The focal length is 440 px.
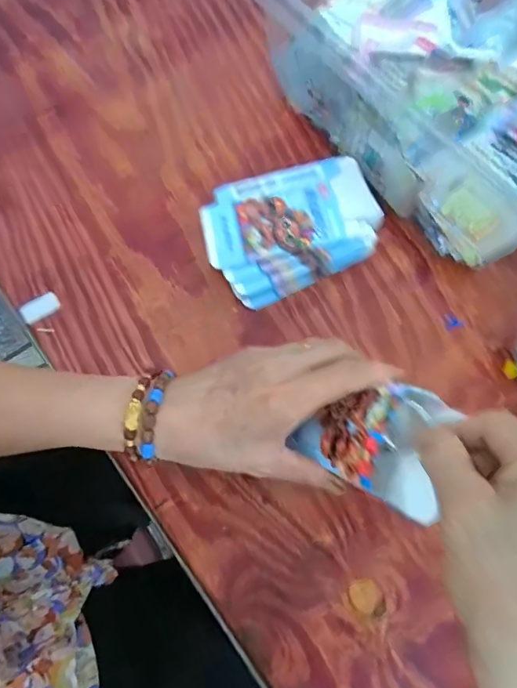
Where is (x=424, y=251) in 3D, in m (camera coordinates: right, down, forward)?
(0.155, -0.086, 0.411)

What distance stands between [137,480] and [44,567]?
0.105 meters

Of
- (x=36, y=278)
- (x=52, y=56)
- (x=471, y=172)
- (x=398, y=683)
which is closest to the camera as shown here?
(x=398, y=683)

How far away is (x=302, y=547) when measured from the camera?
0.343m

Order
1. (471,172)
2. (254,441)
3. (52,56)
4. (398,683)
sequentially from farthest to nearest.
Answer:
(52,56), (471,172), (398,683), (254,441)

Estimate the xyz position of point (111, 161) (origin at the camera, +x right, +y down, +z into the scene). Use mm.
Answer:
(-146, -180, 434)

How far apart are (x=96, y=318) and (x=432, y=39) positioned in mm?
384

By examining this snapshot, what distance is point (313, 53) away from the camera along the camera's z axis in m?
0.359

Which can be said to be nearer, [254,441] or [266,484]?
[254,441]

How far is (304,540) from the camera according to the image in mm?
346

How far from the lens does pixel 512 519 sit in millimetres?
171

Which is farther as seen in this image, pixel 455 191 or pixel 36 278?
pixel 36 278

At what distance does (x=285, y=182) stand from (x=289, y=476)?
26.6 cm

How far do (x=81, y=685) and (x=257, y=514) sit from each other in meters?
0.184

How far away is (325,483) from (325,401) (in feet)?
0.189

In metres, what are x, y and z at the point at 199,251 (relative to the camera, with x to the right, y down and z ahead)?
(-0.054, -0.086, 0.406)

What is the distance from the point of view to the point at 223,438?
259mm

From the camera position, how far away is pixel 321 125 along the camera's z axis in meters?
0.424

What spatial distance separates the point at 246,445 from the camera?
0.263 metres

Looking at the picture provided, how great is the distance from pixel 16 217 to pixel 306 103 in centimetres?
29.4

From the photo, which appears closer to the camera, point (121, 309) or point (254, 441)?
point (254, 441)

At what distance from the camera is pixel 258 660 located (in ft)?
1.045

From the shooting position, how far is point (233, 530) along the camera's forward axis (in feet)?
1.122
